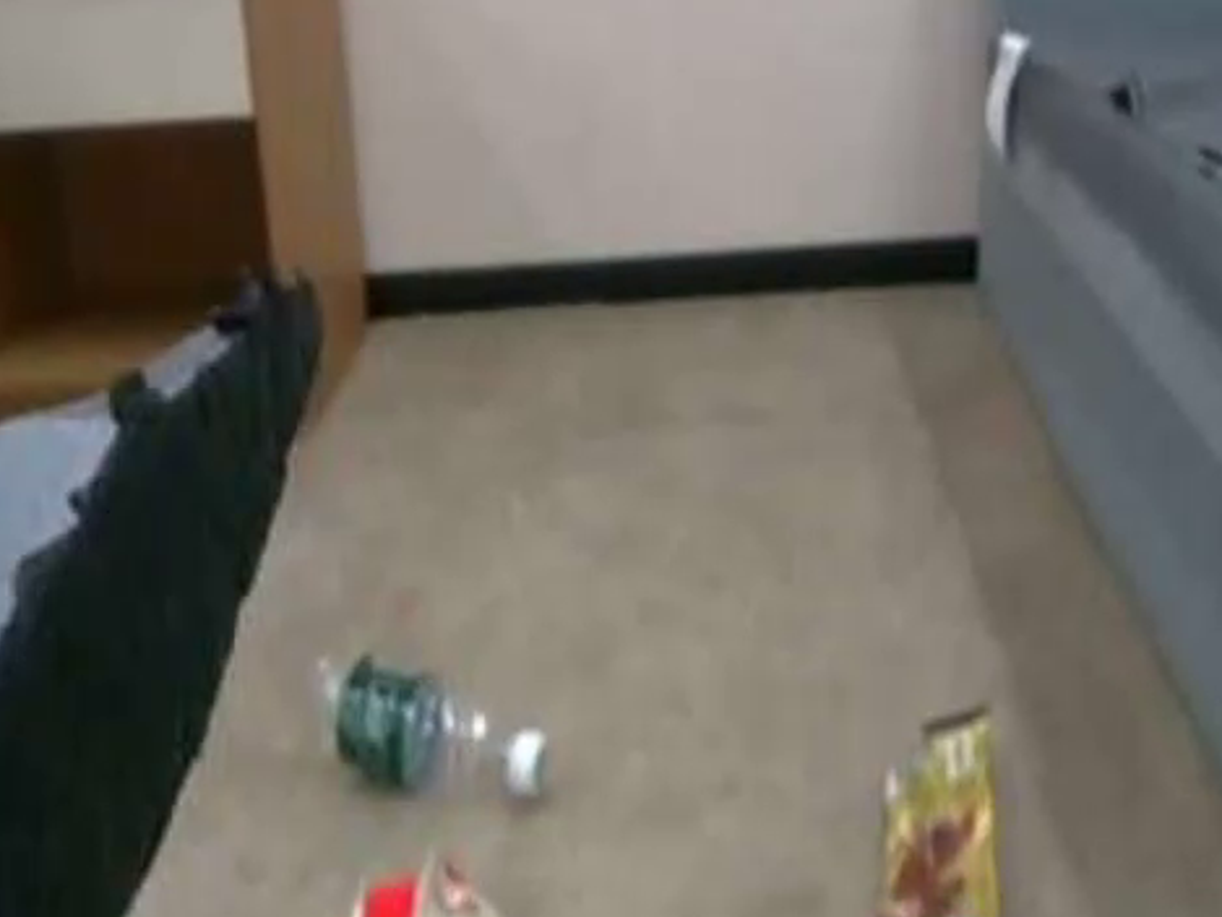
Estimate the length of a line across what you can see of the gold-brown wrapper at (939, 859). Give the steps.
True size ≈ 7.0 cm
Opposite edges: (884, 859), (996, 859)
Apparent size = 996 - 884 = 112 px
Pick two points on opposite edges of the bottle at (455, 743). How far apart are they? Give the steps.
True size ≈ 16.0 cm
Opposite edges: (323, 708), (542, 767)
Apparent size = √((542 - 323)² + (767 - 708)²) = 227 px
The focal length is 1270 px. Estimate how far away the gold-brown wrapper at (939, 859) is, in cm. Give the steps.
Distance from the camera = focal length × true size / apparent size = 1270 × 7.0 / 112 = 79.4 cm
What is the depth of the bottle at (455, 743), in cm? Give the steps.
Distance from the camera = focal length × true size / apparent size = 1270 × 16.0 / 227 = 89.5 cm
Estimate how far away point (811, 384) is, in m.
1.448
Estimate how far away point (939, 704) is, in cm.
95.4
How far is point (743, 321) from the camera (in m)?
1.608
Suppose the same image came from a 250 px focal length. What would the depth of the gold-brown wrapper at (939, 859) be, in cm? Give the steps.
Distance from the camera = focal length × true size / apparent size = 250 × 7.0 / 112 = 15.6 cm
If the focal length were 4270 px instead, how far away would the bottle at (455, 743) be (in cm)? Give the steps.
Distance from the camera = focal length × true size / apparent size = 4270 × 16.0 / 227 = 301.0 cm
